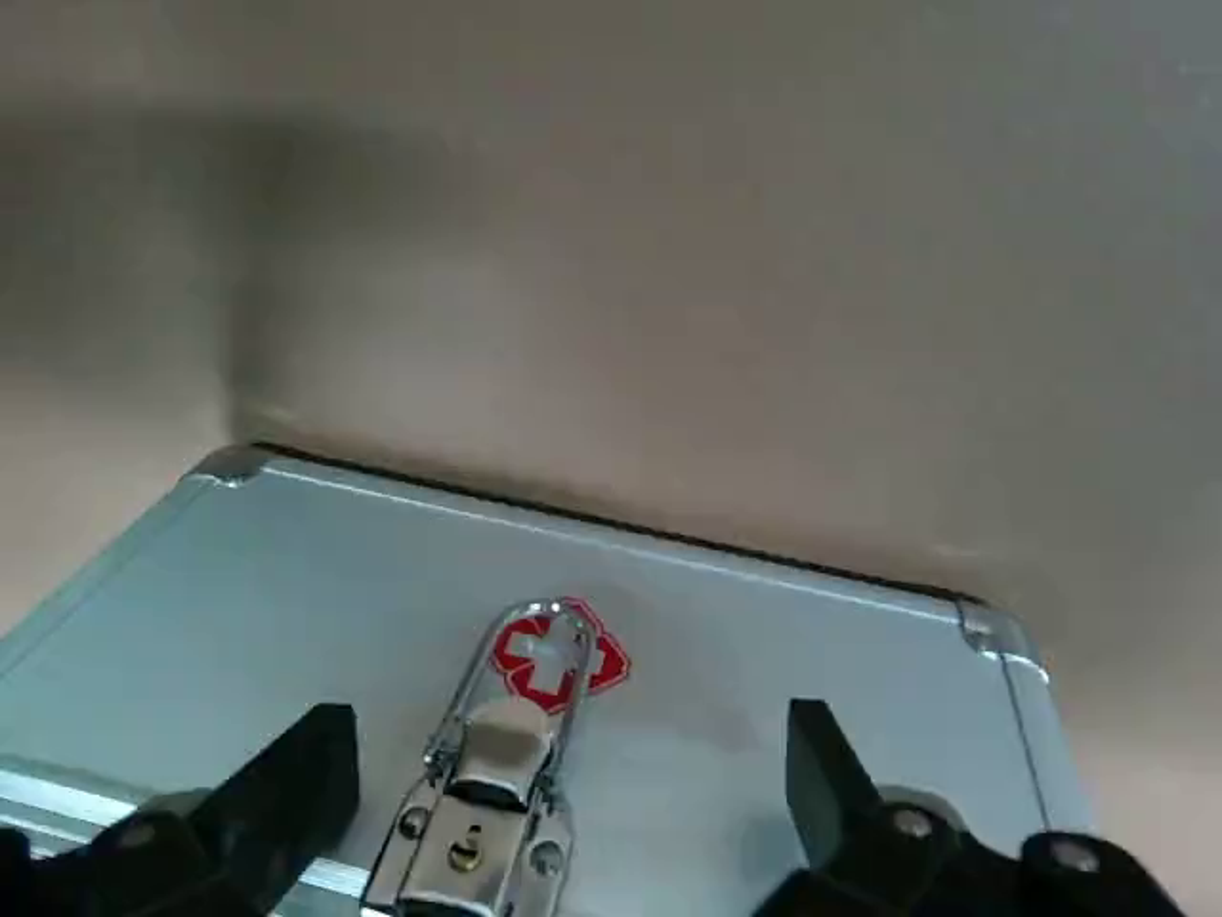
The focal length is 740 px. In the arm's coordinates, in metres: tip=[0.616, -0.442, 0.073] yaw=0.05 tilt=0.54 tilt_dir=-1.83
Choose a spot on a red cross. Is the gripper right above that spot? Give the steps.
Red cross: pixel (556, 652)
Where the gripper would land: (575, 709)
Error right in the picture ~ -0.008 m
Error up in the picture ~ -0.002 m
Picture right, in the arm's axes = (cos(yaw), sin(yaw)) = (cos(0.05), sin(0.05)) = (0.999, 0.050)
Picture up, in the arm's axes = (-sin(yaw), cos(yaw)) = (-0.050, 0.999)
Move = error right * picture right + error up * picture up = -0.008 * (0.999, 0.050) + (-0.002) * (-0.050, 0.999) = (-0.008, -0.002) m
New position = tip + move = (0.616, -0.442) + (-0.008, -0.002) = (0.608, -0.444) m
Length of the move = sqrt((-0.008)**2 + (-0.002)**2) = 0.008 m
Lined up (within 0.02 m)? 0.008 < 0.02, so yes
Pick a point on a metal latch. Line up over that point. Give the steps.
Metal latch: pixel (487, 795)
Where the gripper would land: (575, 709)
Error right in the picture ~ -0.011 m
Error up in the picture ~ 0.004 m
Picture right, in the arm's axes = (cos(yaw), sin(yaw)) = (cos(0.05), sin(0.05)) = (0.999, 0.050)
Picture up, in the arm's axes = (-sin(yaw), cos(yaw)) = (-0.050, 0.999)
Move = error right * picture right + error up * picture up = -0.011 * (0.999, 0.050) + 0.004 * (-0.050, 0.999) = (-0.011, 0.003) m
New position = tip + move = (0.616, -0.442) + (-0.011, 0.003) = (0.605, -0.439) m
Length of the move = sqrt((-0.011)**2 + 0.003**2) = 0.011 m
Lined up before the move (within 0.02 m)? 0.011 < 0.02, so yes
